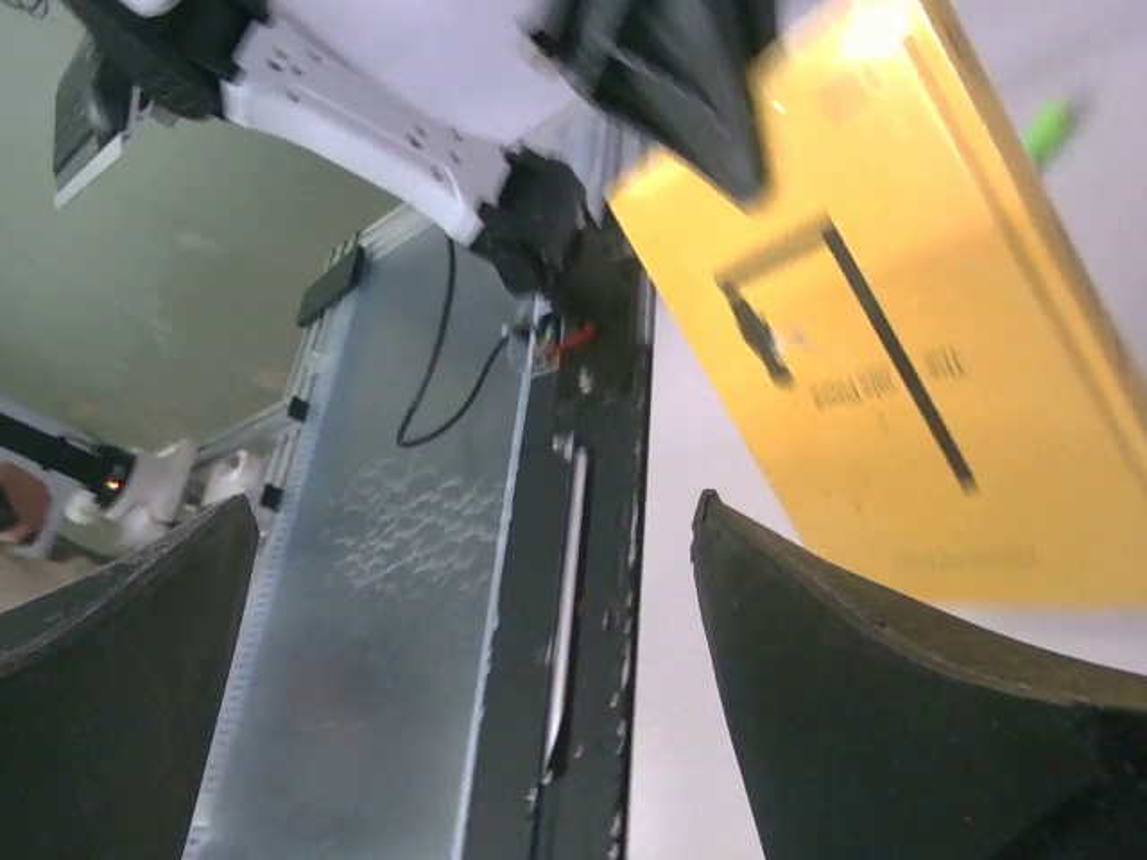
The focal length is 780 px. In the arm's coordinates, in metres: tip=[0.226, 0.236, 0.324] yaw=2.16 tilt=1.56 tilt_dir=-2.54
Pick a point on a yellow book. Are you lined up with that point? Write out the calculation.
Yellow book: at (932, 359)
Spot straight below the gripper: (989, 793)
Gap right in the picture ≈ 0.068 m (measured in the arm's xy plane; from this camera angle, the point appears left of the landing spot)
Gap up in the picture ≈ 0.098 m
Picture right, in the arm's axes = (cos(yaw), sin(yaw)) = (cos(2.16), sin(2.16)) = (-0.556, 0.831)
Picture up, in the arm's axes = (-sin(yaw), cos(yaw)) = (-0.831, -0.556)
Move = gap right * picture right + gap up * picture up = 0.068 * (-0.556, 0.831) + 0.098 * (-0.831, -0.556) = (-0.119, 0.002) m
New position = tip + move = (0.226, 0.236) + (-0.119, 0.002) = (0.107, 0.238) m
Length of the move = sqrt((-0.119)^2 + 0.002^2) = 0.119 m
Lined up (within 0.02 m)? 0.119 >= 0.02, so no
